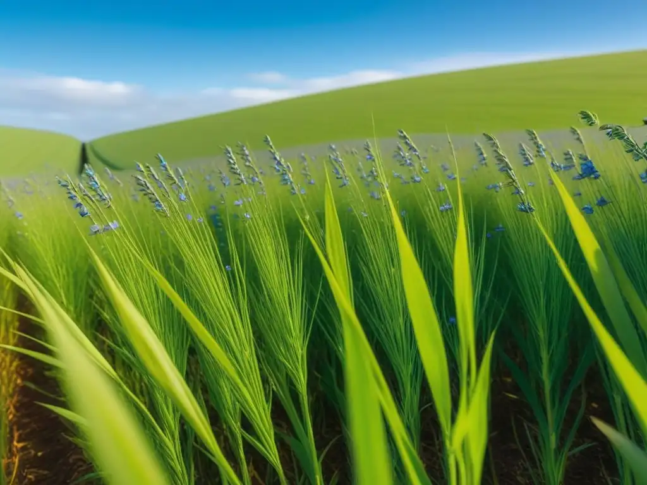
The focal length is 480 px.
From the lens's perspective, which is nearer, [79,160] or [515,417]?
[515,417]

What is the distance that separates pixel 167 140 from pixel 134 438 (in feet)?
54.5

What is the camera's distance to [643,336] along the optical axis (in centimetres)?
77

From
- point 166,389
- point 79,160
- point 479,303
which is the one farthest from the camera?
point 79,160

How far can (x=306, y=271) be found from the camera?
125 centimetres

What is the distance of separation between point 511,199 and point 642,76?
1269 cm

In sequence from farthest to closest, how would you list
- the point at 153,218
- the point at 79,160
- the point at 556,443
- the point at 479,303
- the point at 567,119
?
the point at 79,160
the point at 567,119
the point at 153,218
the point at 479,303
the point at 556,443

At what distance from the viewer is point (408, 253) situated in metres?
0.43

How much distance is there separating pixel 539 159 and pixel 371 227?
141 cm

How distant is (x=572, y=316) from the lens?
1226 mm

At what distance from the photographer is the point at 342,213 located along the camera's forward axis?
1620 millimetres

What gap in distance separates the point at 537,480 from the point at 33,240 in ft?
5.92

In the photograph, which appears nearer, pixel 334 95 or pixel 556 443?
pixel 556 443

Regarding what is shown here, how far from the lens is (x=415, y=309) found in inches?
16.6

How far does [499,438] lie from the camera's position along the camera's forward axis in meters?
1.20

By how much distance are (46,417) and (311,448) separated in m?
1.28

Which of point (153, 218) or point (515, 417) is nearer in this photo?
point (515, 417)

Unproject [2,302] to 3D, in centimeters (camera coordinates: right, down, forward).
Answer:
(-115, 21, 174)

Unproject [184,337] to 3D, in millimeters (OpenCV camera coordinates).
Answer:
(-262, 179, 912)

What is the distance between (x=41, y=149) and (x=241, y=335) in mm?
18877

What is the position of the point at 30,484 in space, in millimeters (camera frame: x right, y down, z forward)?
(-794, 656, 1312)

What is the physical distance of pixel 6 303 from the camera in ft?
5.81

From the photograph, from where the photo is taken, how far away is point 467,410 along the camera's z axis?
0.44m
